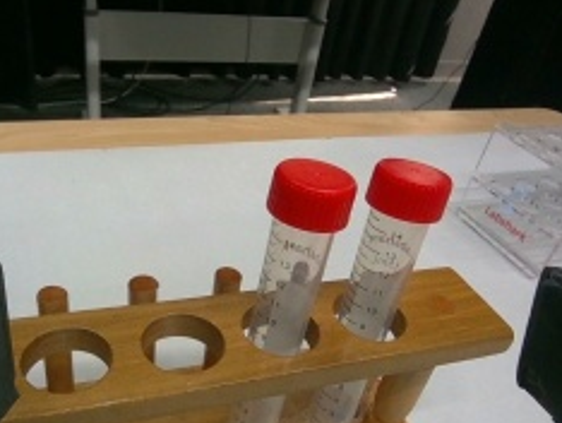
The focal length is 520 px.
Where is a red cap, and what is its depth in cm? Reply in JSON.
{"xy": [313, 191], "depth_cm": 12.2}
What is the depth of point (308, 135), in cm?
51.9
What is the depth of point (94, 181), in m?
0.366
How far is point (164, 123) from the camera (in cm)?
49.8
